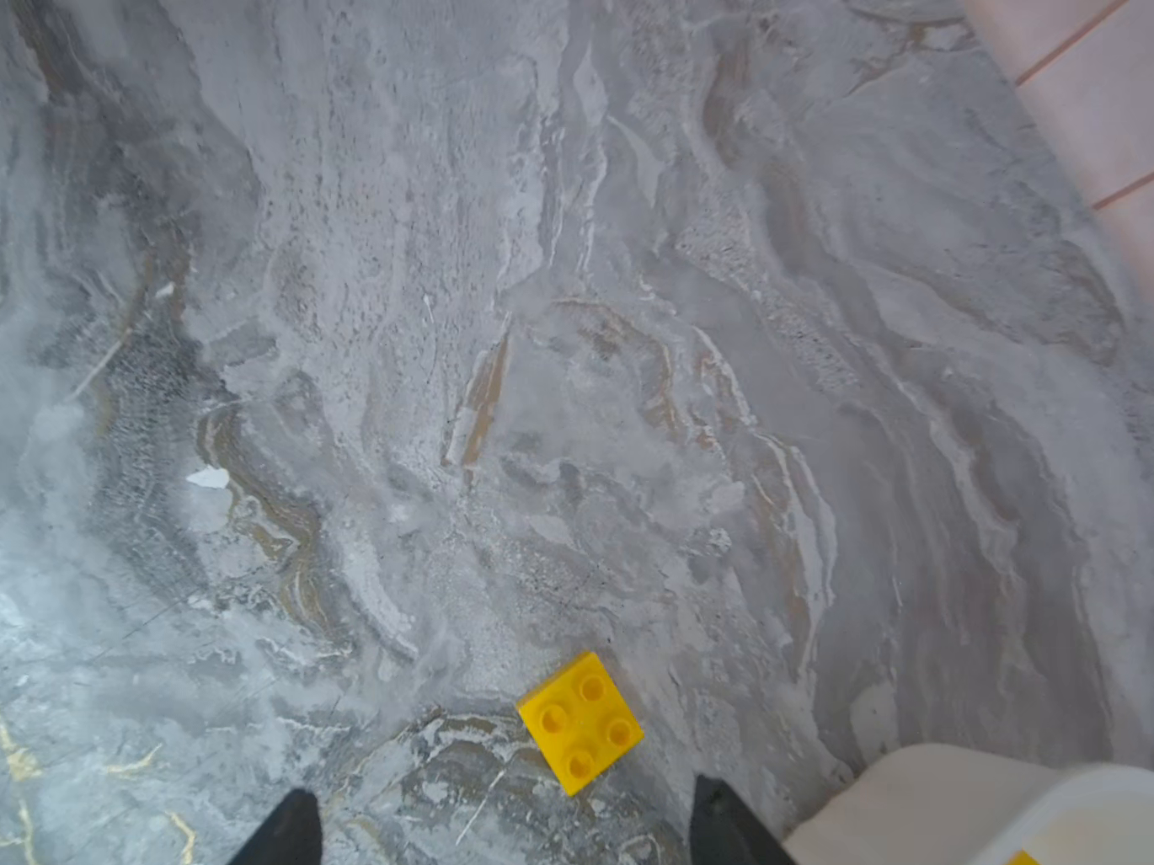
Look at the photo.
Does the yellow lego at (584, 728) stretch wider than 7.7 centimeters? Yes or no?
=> no
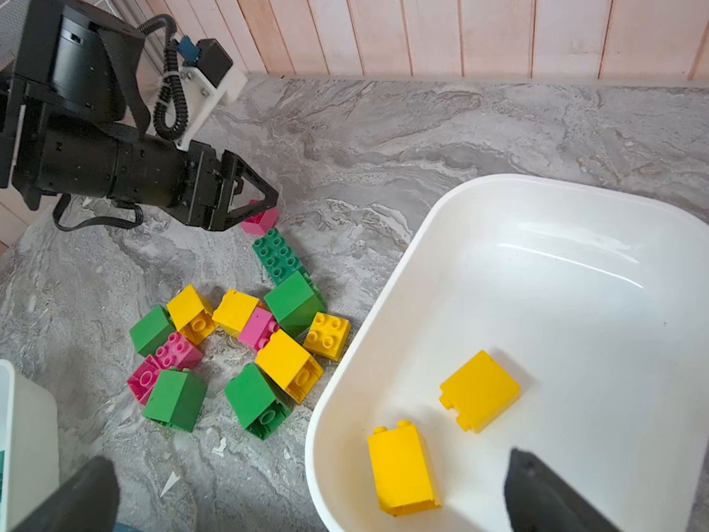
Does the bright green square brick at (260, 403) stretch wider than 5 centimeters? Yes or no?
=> no
